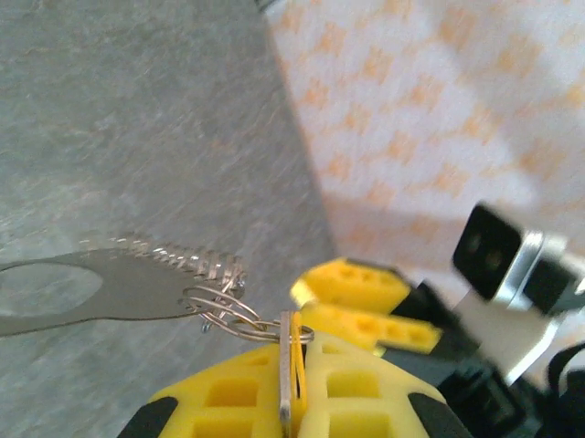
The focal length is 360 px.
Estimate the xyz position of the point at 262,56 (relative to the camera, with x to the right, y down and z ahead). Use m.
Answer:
(-0.043, -0.283, 0.617)

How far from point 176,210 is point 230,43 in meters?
0.296

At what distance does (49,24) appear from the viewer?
0.364 m

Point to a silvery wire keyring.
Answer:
(239, 319)

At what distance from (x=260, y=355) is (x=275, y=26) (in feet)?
2.337

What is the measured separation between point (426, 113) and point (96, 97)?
1.520 feet

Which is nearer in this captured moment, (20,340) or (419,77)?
(20,340)

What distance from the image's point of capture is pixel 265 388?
0.069 m

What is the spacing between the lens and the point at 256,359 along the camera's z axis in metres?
0.079

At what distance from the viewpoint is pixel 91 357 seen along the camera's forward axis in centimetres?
34.4

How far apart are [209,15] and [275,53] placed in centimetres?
17.1

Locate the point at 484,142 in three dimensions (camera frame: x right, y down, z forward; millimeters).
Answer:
(292, -114, 529)

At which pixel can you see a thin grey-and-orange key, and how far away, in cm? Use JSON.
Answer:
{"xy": [291, 365], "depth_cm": 7.4}

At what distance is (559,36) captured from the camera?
17.51 inches

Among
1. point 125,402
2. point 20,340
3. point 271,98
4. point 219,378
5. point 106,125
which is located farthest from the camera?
point 271,98

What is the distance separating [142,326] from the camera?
1.264ft

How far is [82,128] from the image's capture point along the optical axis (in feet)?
1.221

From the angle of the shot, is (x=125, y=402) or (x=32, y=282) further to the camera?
(x=125, y=402)

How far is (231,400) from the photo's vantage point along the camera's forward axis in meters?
0.072
